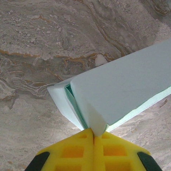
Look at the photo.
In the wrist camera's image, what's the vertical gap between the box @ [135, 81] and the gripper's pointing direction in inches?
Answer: 1.5 up
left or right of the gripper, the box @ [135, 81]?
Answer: right
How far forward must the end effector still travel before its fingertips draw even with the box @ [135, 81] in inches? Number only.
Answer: 0.3
